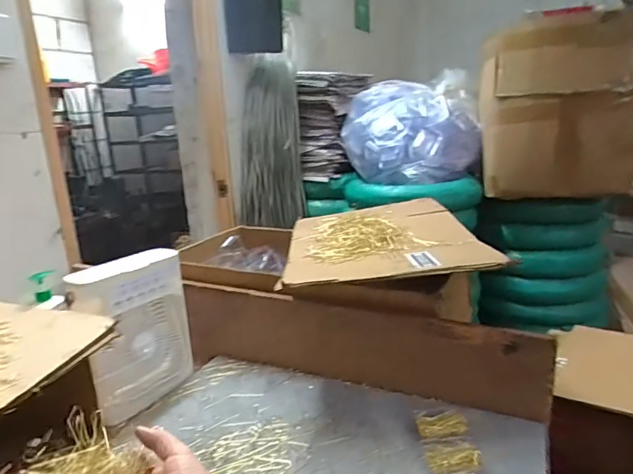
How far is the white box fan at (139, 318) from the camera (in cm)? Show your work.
Edge pixels: (113, 260), (154, 403)
Real size ≈ 26.1 cm
Apparent size = √((154 − 113)² + (403 − 260)²) = 149 px
Focal length ≈ 470 px
Distance = focal length × real size / apparent size = 470 × 26.1 / 149 = 82.3 cm
